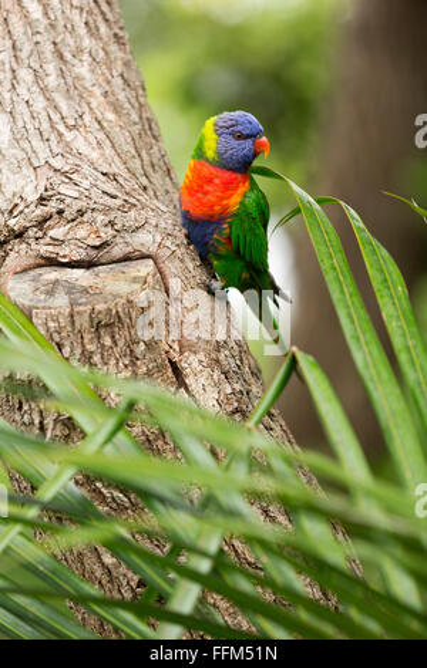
- the rainbow lorikeet width, estimated: 8 centimeters.
- the rainbow lorikeet depth from viewpoint: 98 centimeters.
